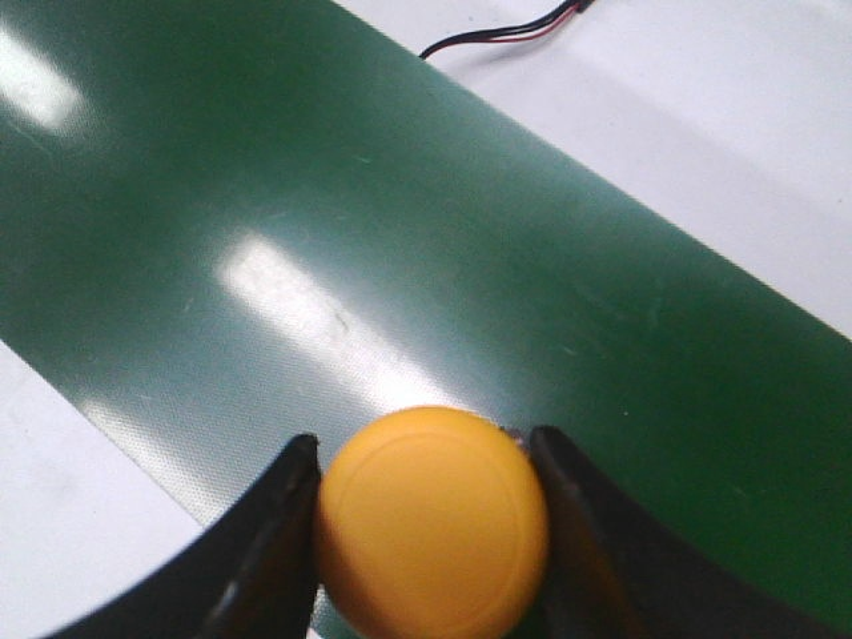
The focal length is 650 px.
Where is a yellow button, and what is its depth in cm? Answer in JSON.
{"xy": [433, 513], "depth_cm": 9.5}
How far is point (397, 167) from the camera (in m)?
0.201
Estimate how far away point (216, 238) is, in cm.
20.1
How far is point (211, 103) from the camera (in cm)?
21.3
